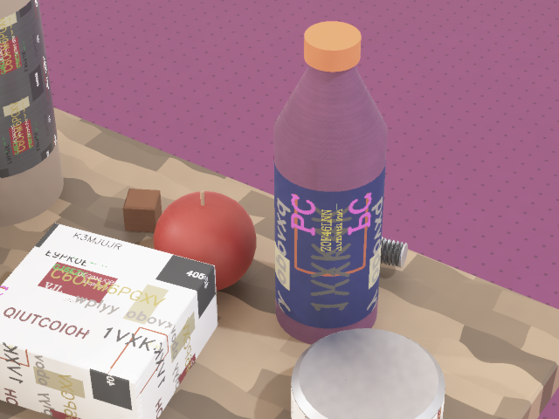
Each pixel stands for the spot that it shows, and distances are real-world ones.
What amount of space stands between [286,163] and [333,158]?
0.030 meters

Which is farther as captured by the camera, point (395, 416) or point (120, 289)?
point (120, 289)

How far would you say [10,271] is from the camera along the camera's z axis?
0.833m

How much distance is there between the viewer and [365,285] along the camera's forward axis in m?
0.758

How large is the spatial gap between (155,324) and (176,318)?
0.041ft

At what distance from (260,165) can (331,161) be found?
1.821m

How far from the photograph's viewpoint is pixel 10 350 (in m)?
0.711

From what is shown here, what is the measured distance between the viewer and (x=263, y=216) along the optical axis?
34.45 inches

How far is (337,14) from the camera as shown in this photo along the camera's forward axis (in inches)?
116.76

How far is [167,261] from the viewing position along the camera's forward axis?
0.763 meters

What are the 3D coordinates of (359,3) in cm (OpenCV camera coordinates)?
(18.7, -48.3, 300.6)

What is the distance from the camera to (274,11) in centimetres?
297.7

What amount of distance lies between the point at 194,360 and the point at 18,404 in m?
0.105

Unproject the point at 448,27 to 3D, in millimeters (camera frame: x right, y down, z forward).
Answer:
(383, -413, 2917)

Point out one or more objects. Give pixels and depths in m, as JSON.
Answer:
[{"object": "cube", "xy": [141, 209], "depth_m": 0.850}]

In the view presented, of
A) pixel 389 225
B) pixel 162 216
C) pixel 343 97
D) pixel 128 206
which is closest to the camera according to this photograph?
pixel 343 97

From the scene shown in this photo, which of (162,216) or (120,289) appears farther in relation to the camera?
(162,216)

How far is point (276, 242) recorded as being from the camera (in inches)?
29.78
